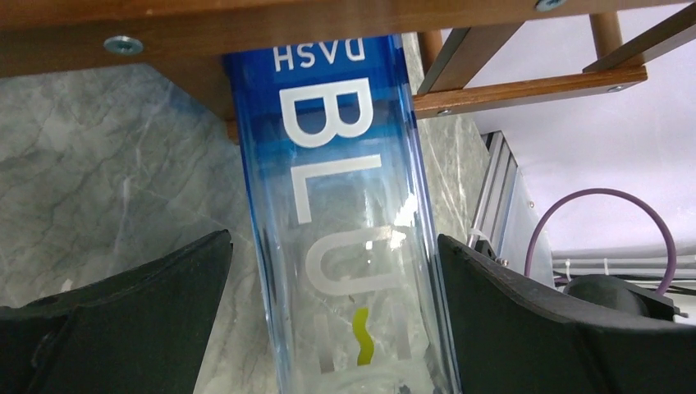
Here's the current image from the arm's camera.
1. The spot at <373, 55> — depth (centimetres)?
The camera is 11.6 cm from the spot at <373, 55>.
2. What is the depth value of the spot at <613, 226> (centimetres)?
Close to 54.8 cm.
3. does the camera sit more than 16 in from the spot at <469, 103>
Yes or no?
no
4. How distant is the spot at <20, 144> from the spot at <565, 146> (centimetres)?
Straight line: 55.7 cm.
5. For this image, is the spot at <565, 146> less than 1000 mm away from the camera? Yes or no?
yes
